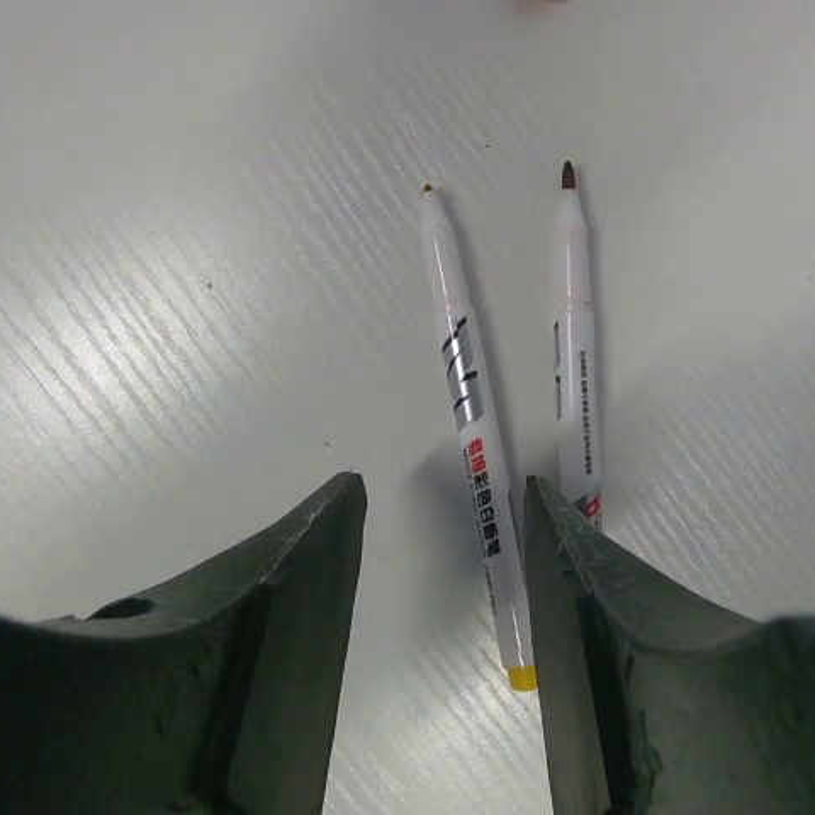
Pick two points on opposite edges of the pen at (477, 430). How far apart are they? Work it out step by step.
Physical size ~ 13.1 cm
Edge pixels: (429, 187), (529, 690)
Size in pixels = sqrt((529 - 429)**2 + (690 - 187)**2) = 513 px
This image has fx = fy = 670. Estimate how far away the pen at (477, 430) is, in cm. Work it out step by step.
Distance = focal length * physical size / size in pixels = 670 * 13.1 / 513 = 17.1 cm
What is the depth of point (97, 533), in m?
0.175
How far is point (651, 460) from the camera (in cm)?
17.1
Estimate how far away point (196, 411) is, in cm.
17.1
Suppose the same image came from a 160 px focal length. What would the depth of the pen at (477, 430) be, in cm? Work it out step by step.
Distance = focal length * physical size / size in pixels = 160 * 13.1 / 513 = 4.1 cm
